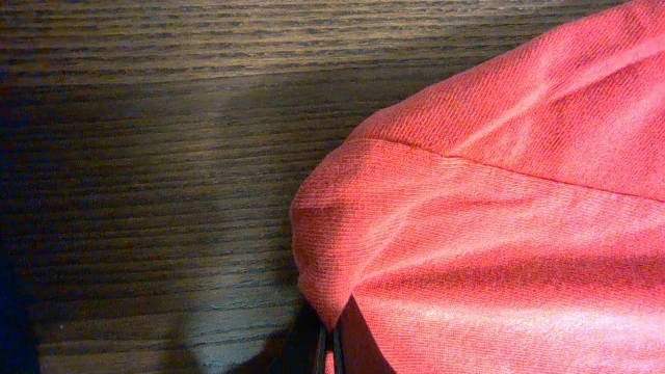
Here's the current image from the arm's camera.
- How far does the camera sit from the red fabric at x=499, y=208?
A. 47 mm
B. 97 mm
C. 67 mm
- B. 97 mm
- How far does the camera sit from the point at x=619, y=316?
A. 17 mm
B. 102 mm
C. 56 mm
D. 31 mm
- B. 102 mm
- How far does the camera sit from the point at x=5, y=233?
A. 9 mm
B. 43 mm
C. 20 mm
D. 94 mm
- D. 94 mm
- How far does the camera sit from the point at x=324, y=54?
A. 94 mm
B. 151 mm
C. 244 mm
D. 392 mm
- A. 94 mm
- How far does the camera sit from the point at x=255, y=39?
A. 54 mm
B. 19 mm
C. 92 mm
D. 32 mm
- C. 92 mm
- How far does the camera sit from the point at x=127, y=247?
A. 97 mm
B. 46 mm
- A. 97 mm
